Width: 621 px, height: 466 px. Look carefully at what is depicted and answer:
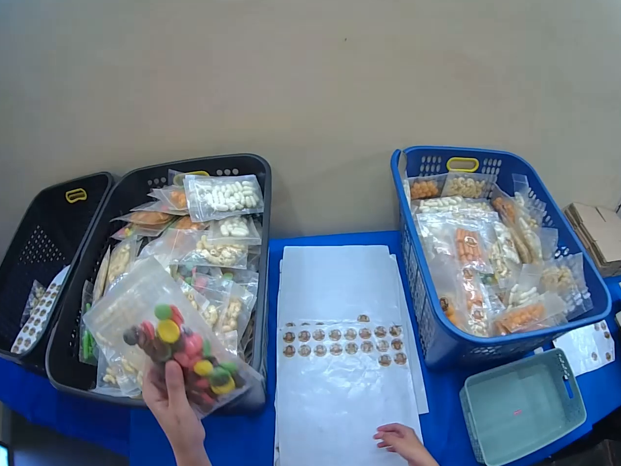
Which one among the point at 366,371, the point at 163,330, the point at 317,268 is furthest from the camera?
the point at 317,268

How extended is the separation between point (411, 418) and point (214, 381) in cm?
51.6

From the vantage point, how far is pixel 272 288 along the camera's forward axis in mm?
842

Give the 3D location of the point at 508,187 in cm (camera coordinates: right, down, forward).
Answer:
(59.2, -15.0, 76.0)

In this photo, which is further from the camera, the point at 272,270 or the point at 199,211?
the point at 272,270

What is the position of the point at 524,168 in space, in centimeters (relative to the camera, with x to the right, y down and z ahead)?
(61.0, -20.1, 69.5)

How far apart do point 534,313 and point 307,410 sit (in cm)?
54.6

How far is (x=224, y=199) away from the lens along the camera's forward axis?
60.6 centimetres

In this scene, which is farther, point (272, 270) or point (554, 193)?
point (554, 193)

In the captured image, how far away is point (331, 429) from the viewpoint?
0.565 m

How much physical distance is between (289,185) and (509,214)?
2.121 ft

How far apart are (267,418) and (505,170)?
3.092 ft

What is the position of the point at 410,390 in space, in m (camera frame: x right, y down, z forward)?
(0.226, 0.371, 0.608)

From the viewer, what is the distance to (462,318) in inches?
18.27

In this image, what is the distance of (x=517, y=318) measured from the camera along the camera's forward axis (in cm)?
48.8

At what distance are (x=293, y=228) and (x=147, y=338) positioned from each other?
0.699 m

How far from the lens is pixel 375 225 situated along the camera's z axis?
0.890 m

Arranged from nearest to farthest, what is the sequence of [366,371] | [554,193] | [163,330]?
[163,330], [366,371], [554,193]

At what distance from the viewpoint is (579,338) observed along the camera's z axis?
0.630 metres

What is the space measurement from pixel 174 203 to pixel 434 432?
75.8 centimetres

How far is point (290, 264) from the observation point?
0.895 metres

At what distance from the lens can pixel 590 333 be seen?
63.6cm

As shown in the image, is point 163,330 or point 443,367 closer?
point 163,330
